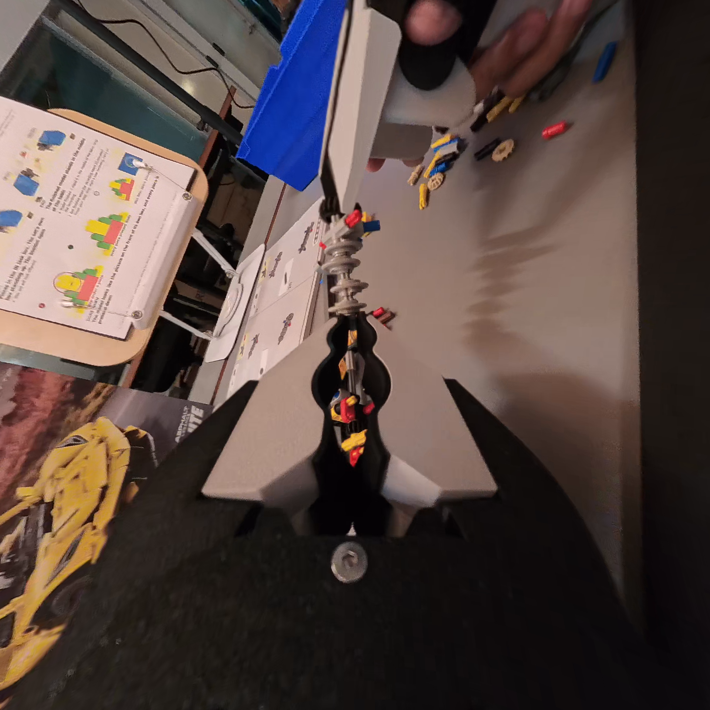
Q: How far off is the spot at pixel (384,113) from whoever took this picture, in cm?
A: 12.3 cm
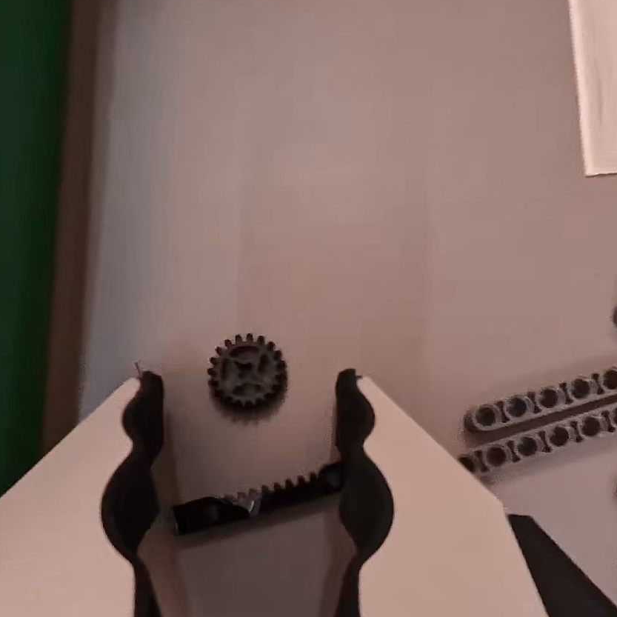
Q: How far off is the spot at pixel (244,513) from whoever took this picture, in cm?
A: 14.4 cm
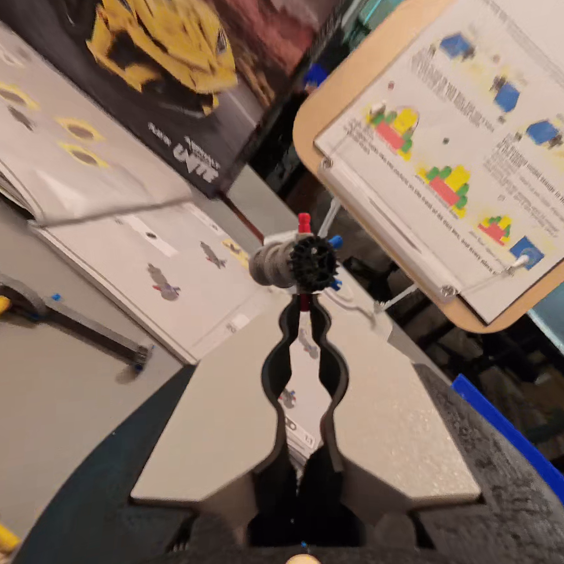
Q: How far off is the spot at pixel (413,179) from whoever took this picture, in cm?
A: 40.2 cm
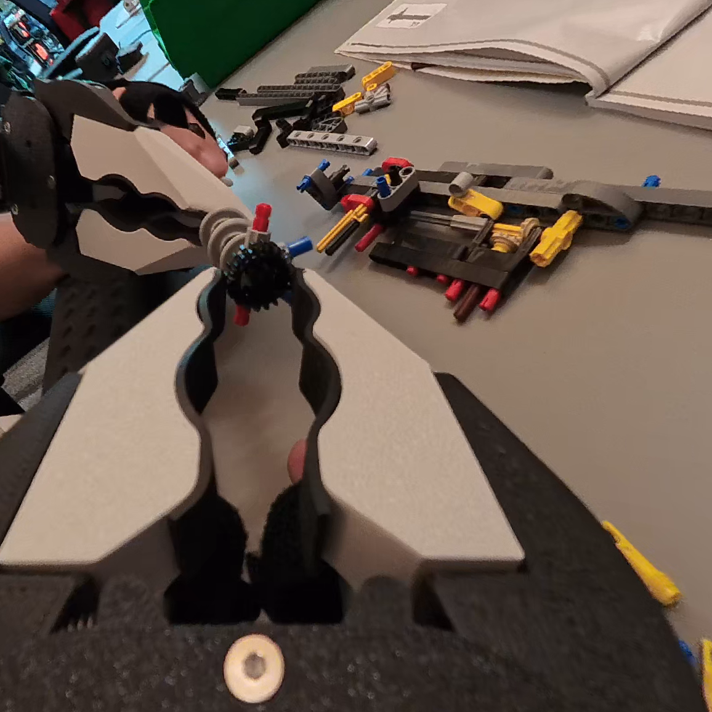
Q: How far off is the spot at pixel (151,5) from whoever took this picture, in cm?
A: 43.2 cm
